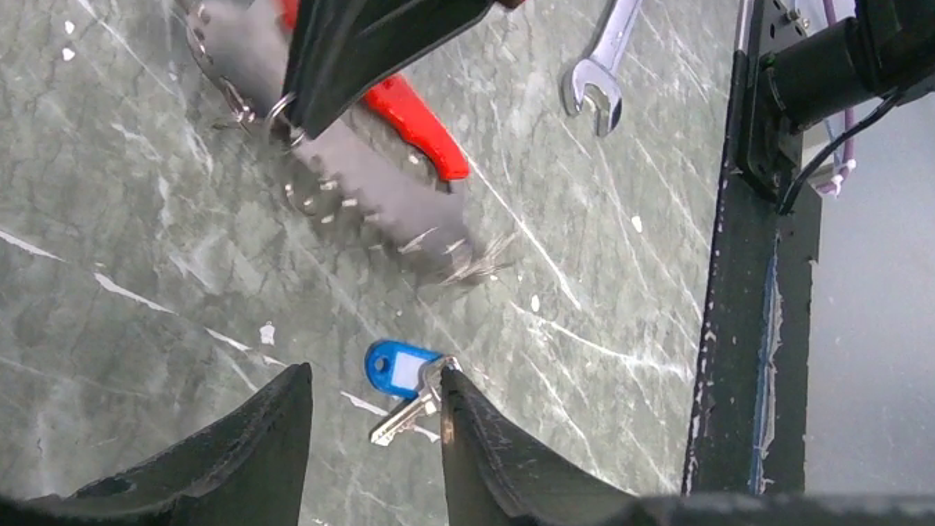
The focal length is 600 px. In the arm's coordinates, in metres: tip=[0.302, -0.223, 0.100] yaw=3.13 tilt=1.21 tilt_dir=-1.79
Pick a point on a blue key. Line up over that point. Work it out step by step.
Blue key: at (395, 360)
Going straight down, the gripper lands at: (267, 409)
Offset right in the image ≈ 0.054 m
Offset up in the image ≈ 0.024 m
Image right, in the arm's axes = (cos(yaw), sin(yaw)) = (cos(3.13), sin(3.13)) = (-1.000, 0.012)
Image up, in the arm's axes = (-sin(yaw), cos(yaw)) = (-0.012, -1.000)
Move = offset right · image right + offset up · image up = 0.054 · (-1.000, 0.012) + 0.024 · (-0.012, -1.000) = (-0.054, -0.023) m
Goal = tip + move = (0.302, -0.223) + (-0.054, -0.023) = (0.248, -0.246) m
Distance to move = √((-0.054)² + (-0.023)²) = 0.059 m
Lined up already (within 0.02 m)? 0.059 ≥ 0.02, so no
